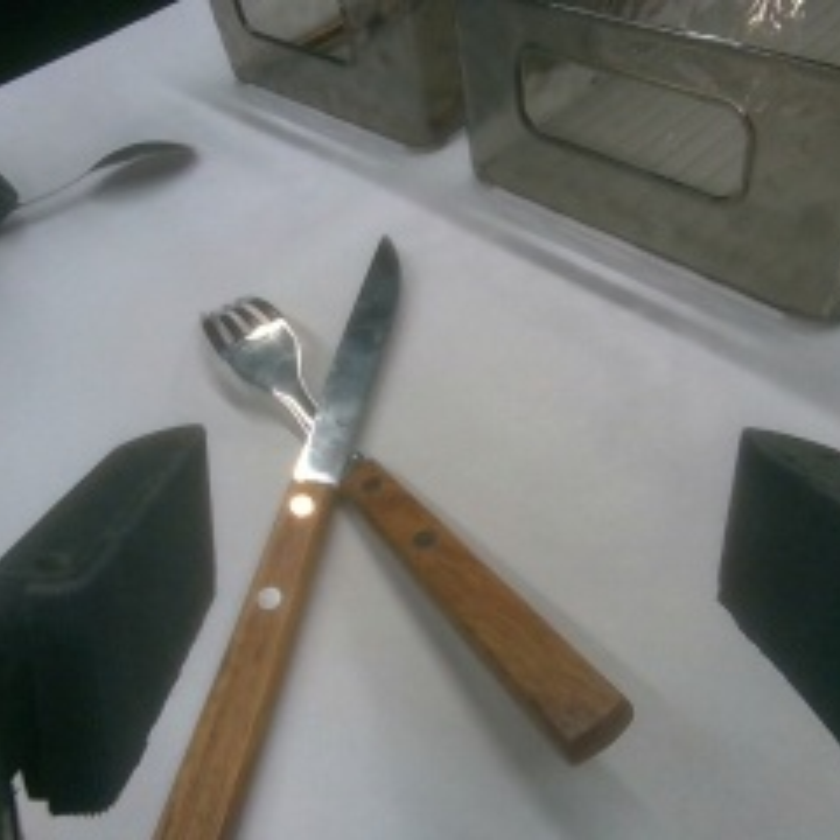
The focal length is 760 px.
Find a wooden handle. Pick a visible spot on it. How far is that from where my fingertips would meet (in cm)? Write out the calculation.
Where the fingertips would meet: at (458, 464), depth ≈ 11.2 cm
Wooden handle: at (575, 708), depth ≈ 14.1 cm
Ahead = object depth − fingertip depth = 14.1 − 11.2 = 2.9 cm
Right of the fingertips ≈ 2.4 cm
Down from the fingertips ≈ 4.7 cm
Total distance = √(ahead² + right² + down²) = √(2.9² + 2.4² + 4.7²) = 6.0 cm
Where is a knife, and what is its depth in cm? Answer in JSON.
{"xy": [243, 666], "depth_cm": 17.6}
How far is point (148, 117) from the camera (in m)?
0.391
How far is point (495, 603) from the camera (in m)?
0.165
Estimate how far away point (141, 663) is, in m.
0.078
